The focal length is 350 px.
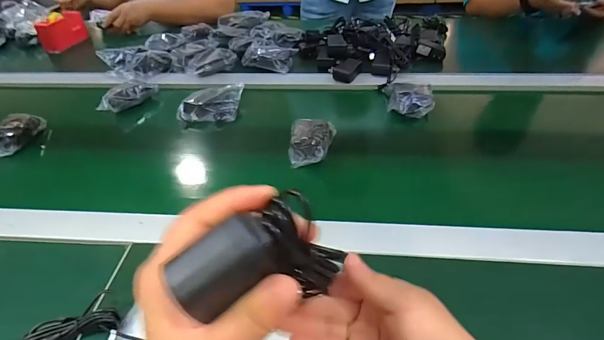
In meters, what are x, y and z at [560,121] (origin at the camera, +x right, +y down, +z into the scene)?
(1.097, -0.206, 1.500)

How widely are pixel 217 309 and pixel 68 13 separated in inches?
47.23

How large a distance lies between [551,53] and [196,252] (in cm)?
134.3

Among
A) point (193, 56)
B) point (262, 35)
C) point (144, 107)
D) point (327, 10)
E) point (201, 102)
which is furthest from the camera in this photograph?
point (327, 10)

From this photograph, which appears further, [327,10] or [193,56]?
[327,10]

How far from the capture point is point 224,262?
148 mm

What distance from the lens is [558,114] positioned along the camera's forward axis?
4.908 ft

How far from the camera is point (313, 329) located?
0.24 m

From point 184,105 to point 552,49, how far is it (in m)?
1.13

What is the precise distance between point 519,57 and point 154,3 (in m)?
1.09

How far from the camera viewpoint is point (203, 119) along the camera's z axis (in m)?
0.72

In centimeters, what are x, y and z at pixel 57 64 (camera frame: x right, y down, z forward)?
(-71.7, -30.9, 103.4)

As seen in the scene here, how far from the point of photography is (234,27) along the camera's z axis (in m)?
0.99

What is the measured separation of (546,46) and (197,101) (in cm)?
110.6

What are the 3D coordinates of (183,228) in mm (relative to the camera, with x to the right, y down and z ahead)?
(-55, 27, 164)

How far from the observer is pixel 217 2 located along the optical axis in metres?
1.14

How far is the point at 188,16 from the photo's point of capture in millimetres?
1120

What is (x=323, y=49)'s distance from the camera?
88.1 cm

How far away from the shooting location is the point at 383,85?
77.9 cm

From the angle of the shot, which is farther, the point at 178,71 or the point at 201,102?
the point at 178,71

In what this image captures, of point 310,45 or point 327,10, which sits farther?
point 327,10

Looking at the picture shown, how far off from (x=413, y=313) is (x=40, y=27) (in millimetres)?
1185

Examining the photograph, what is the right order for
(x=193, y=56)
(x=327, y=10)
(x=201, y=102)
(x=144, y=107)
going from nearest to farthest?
(x=201, y=102) < (x=144, y=107) < (x=193, y=56) < (x=327, y=10)
